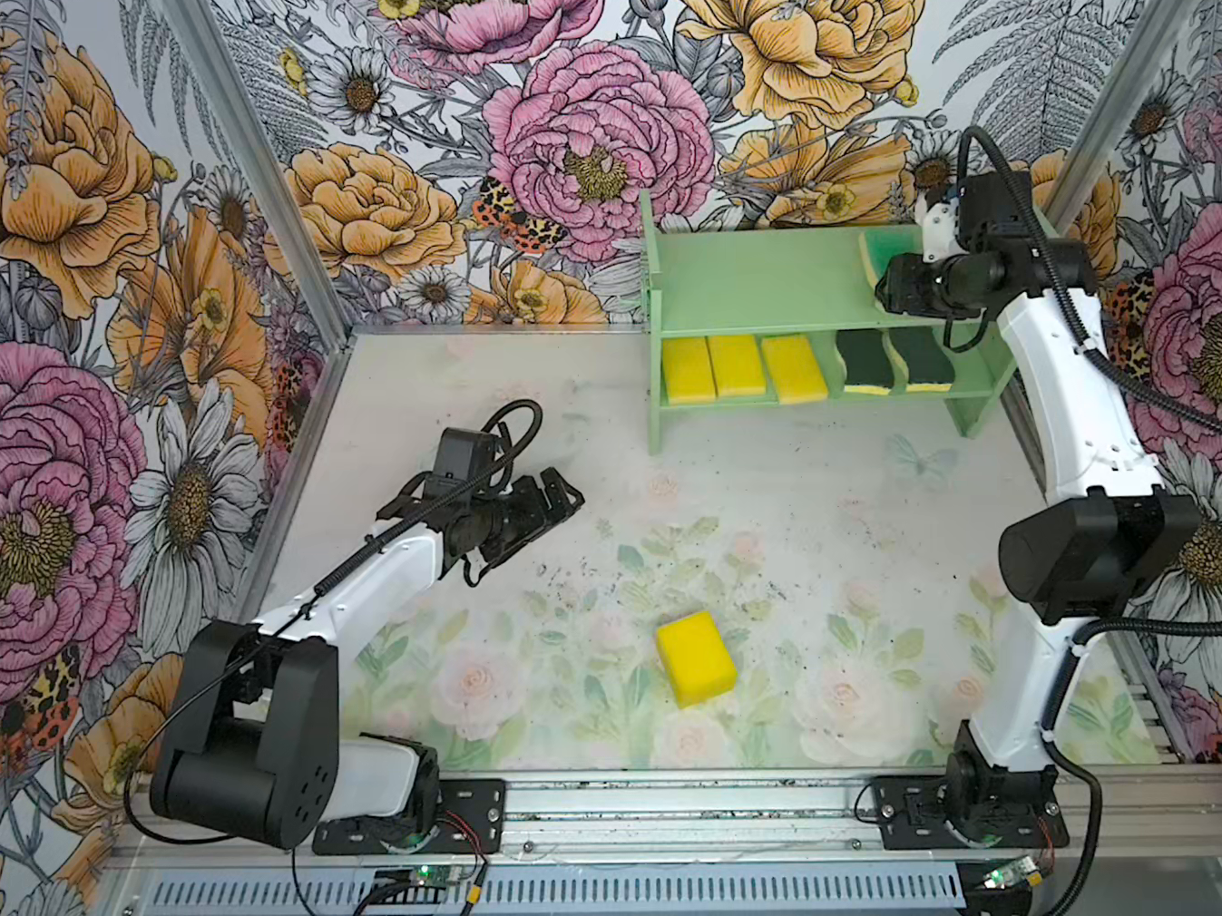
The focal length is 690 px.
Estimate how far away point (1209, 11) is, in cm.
81.9
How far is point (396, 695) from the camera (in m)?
0.840
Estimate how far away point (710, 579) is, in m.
0.935
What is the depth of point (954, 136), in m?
1.011
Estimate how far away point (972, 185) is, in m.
0.672
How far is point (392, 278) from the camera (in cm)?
121.4
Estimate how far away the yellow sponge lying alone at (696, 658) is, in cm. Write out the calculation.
True span ≈ 7.9 cm
Opposite edges: (666, 670), (727, 647)
Apparent span = √((727 - 666)² + (670 - 647)²) = 65 px
Distance = focal length × true span / apparent span = 690 × 7.9 / 65 = 83.9 cm
